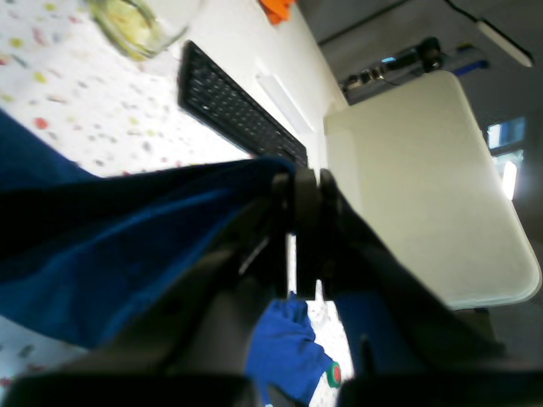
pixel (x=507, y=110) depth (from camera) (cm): 248.5
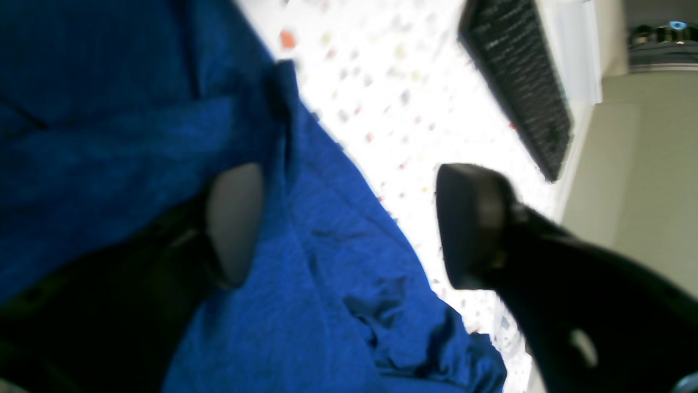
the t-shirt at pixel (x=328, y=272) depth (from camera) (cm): 21.7
